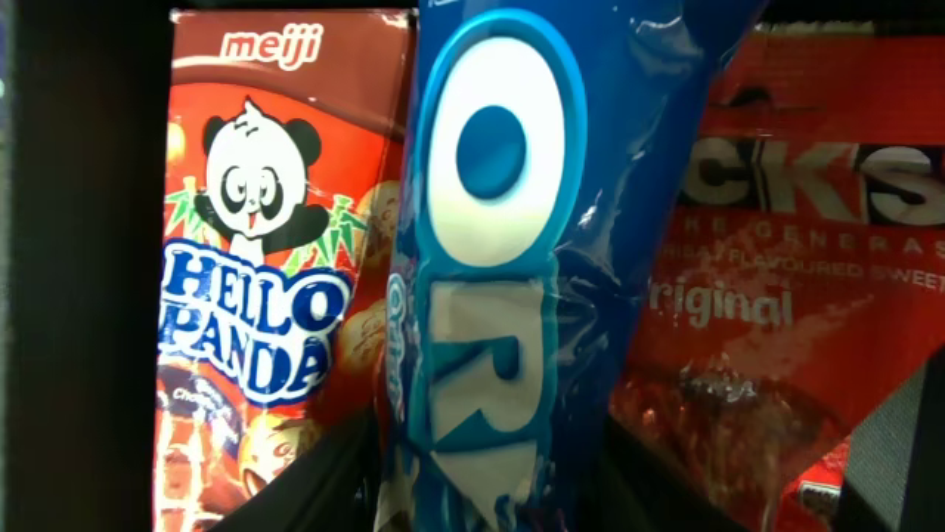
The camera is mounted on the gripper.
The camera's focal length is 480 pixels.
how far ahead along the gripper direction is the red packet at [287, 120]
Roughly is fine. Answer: Roughly 0.02 m
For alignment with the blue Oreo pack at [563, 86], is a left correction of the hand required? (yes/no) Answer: No
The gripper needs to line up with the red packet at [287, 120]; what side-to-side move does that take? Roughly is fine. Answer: Left by 0.03 m
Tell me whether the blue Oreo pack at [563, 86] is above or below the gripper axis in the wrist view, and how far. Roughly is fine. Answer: Up by 0.07 m
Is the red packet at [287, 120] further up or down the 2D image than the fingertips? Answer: Up
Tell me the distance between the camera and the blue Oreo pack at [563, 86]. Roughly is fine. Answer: Roughly 0.06 m
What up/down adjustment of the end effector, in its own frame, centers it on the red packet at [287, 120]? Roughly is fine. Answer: Up by 0.06 m
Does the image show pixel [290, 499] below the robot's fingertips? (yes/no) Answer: Yes
